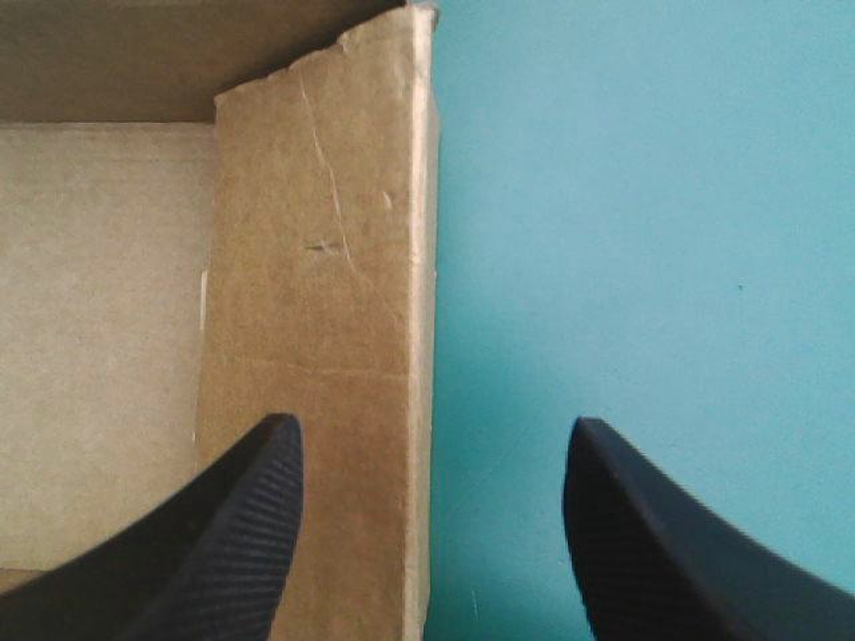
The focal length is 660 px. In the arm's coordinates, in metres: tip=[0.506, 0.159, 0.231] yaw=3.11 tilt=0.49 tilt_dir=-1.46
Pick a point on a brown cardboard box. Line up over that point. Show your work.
Brown cardboard box: pixel (182, 333)
Spot straight below the gripper: (454, 415)
Error right in the image ≈ -0.109 m
Error up in the image ≈ 0.031 m
Image right, in the arm's axes = (cos(yaw), sin(yaw)) = (cos(3.11), sin(3.11)) = (-1.000, 0.032)
Image up, in the arm's axes = (-sin(yaw), cos(yaw)) = (-0.032, -1.000)
Move = error right × image right + error up × image up = -0.109 × (-1.000, 0.032) + 0.031 × (-0.032, -1.000) = (0.108, -0.034) m
Goal = tip + move = (0.506, 0.159) + (0.108, -0.034) = (0.614, 0.125) m
Length of the move = √(0.108² + (-0.034)²) = 0.113 m
Lined up to begin with (within 0.02 m)? 0.113 ≥ 0.02, so no
